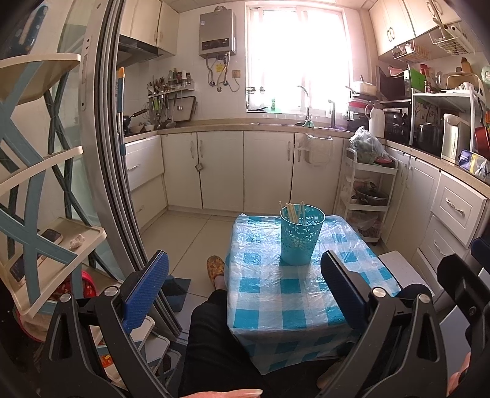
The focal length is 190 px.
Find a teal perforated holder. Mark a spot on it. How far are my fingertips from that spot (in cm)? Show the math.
Where the fingertips would meet: at (243, 248), depth ≈ 13.1 cm
Teal perforated holder: at (302, 234), depth ≈ 48.0 cm
Ahead = object depth − fingertip depth = 48.0 − 13.1 = 34.9 cm
Right of the fingertips ≈ 15.7 cm
Down from the fingertips ≈ 6.0 cm
Straight-line distance = √(ahead² + right² + down²) = √(34.9² + 15.7² + 6.0²) = 38.7 cm
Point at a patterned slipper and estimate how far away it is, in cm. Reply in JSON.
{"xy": [215, 267], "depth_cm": 93.4}
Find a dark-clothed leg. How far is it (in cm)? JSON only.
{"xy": [211, 331], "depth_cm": 36.1}
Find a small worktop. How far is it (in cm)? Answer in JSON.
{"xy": [294, 294], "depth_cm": 43.7}
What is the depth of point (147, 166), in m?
1.298
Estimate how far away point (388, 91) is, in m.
1.088
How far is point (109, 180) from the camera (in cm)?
35.3
